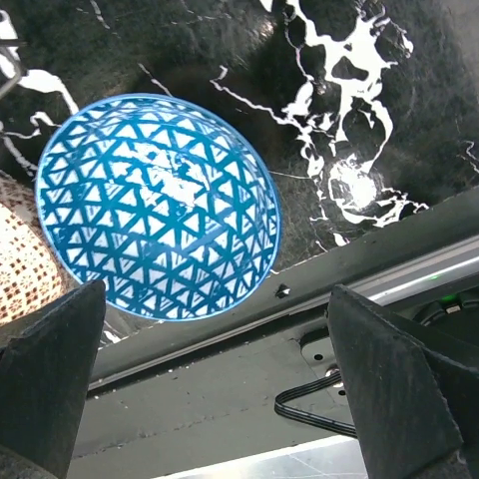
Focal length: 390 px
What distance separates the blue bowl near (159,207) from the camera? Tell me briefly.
I'd say 8.9 inches.
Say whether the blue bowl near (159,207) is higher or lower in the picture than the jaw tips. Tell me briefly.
The blue bowl near (159,207) is higher in the picture.
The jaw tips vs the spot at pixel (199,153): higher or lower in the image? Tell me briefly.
The jaw tips are lower in the image.
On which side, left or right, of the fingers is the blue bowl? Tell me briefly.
Hmm, left.
